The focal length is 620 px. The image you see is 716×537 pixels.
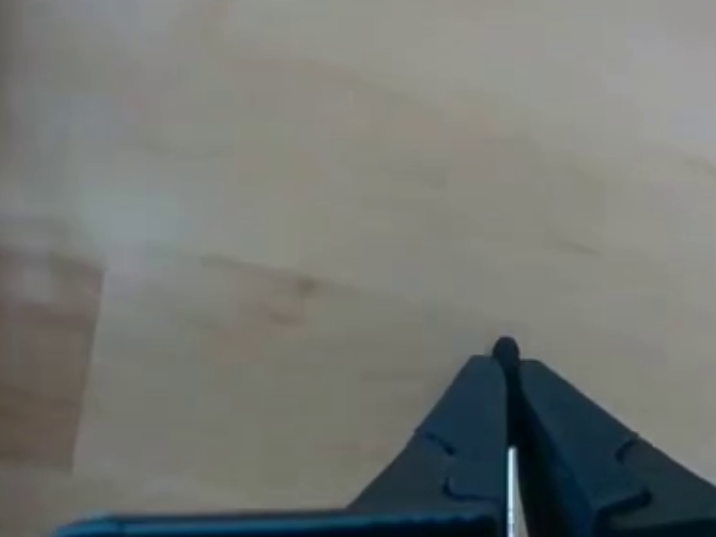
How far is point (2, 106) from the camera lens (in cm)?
11.6

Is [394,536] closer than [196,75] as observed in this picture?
Yes

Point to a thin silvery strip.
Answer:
(511, 493)

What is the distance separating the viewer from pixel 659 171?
0.10 m

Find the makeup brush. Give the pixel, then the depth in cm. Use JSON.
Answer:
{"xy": [503, 348], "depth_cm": 10.4}

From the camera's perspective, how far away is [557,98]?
100mm

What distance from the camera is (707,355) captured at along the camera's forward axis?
0.328 feet

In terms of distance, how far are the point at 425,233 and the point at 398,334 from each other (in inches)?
0.72

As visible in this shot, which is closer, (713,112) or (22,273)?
(713,112)

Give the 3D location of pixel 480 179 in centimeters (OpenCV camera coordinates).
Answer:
(2.1, -1.5, 10.4)

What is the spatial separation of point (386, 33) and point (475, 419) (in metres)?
0.07

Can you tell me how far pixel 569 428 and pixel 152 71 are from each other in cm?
8.8

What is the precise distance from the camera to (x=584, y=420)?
3.01 inches

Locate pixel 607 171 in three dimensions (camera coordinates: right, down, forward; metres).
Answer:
(0.042, -0.016, 0.100)

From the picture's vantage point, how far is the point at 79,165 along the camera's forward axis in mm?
114

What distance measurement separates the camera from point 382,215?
0.351ft

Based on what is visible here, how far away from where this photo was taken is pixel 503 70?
0.10 meters

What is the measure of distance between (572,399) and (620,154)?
44mm

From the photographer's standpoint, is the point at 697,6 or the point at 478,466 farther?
the point at 697,6
